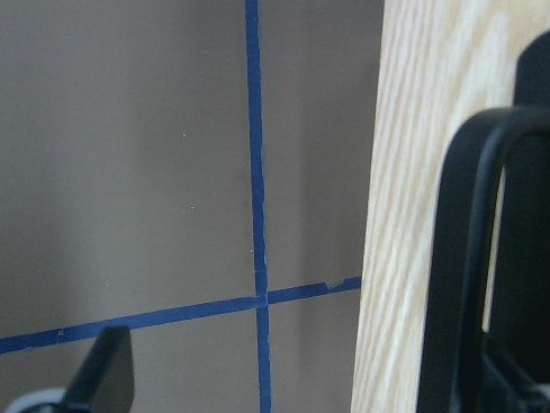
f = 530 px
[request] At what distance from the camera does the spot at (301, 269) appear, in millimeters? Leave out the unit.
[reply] 398
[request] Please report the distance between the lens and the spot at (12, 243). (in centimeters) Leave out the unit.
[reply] 31.3
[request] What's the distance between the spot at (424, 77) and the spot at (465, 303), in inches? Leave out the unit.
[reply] 3.8
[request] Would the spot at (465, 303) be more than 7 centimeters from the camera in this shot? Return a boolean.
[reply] true
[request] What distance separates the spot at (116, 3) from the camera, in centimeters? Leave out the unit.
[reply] 32.0
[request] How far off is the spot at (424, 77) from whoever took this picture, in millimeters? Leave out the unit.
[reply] 194
